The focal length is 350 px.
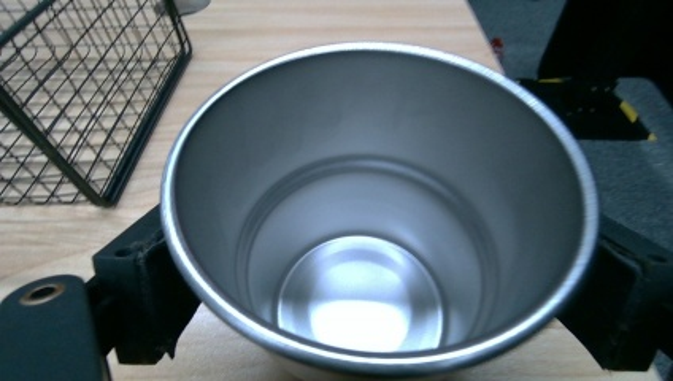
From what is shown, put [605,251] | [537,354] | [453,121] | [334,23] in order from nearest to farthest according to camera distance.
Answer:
[605,251], [453,121], [537,354], [334,23]

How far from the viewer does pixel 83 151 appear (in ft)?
0.618

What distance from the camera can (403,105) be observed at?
0.094 m

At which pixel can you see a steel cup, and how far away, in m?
[373, 215], 0.116 m

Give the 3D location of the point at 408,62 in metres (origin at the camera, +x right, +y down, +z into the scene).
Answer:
(0.018, -0.032, 0.087)

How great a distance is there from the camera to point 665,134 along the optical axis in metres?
1.077

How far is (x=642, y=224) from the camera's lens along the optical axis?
0.878 metres

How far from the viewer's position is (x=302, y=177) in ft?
0.343

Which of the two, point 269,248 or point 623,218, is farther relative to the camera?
point 623,218

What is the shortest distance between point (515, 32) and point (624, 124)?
26.32 inches

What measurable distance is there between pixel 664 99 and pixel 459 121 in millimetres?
1577

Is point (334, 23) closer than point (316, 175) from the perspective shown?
No

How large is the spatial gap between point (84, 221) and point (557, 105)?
1.307 metres

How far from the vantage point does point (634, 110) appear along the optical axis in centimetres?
111.4

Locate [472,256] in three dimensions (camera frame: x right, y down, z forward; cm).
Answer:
(3.8, 1.8, 9.6)

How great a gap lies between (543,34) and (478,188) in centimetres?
180.0

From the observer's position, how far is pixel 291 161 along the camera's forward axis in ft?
0.327

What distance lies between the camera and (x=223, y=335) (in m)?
0.126
